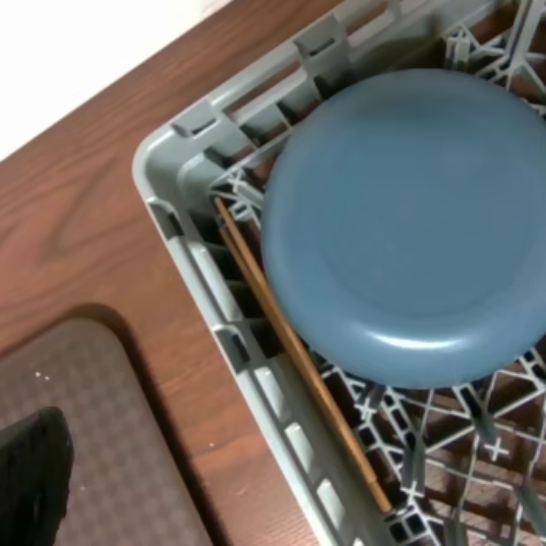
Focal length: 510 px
Would you say the light-blue bowl at pixel [427, 225] is less than 0.1 m from the gripper's fingertips?
=> No.
